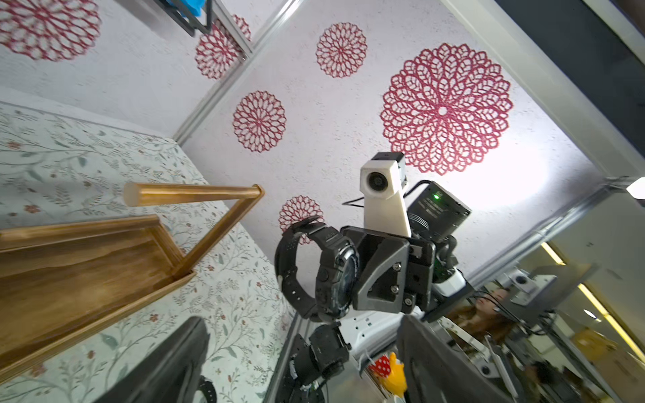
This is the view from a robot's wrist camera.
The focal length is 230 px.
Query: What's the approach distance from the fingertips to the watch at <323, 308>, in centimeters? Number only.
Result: 5.2
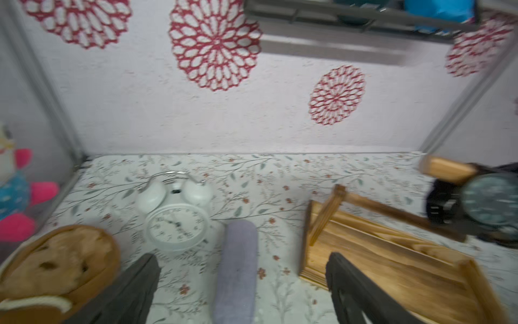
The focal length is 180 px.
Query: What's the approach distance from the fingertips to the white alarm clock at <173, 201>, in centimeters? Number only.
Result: 15.4
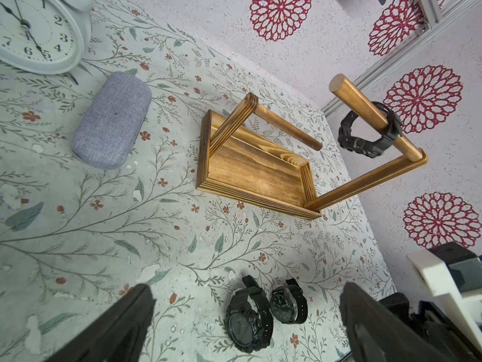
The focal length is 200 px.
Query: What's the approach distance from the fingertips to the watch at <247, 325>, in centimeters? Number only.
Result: 9.3
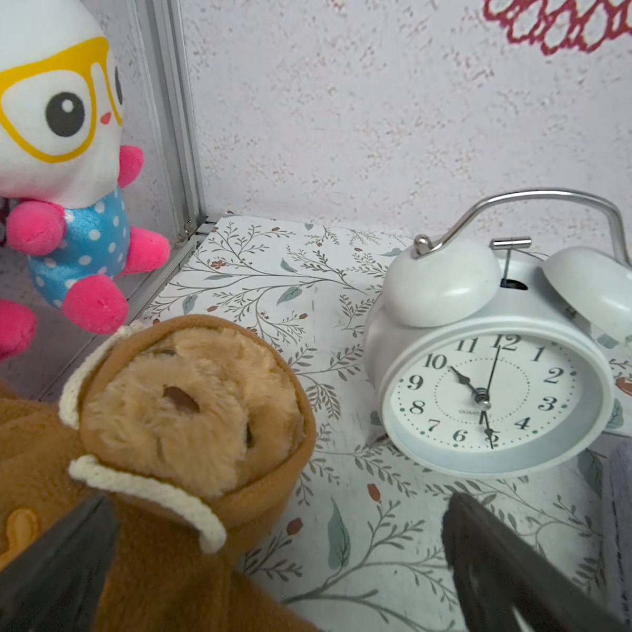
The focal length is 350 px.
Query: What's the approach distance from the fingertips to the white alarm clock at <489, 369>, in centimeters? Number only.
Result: 7.4
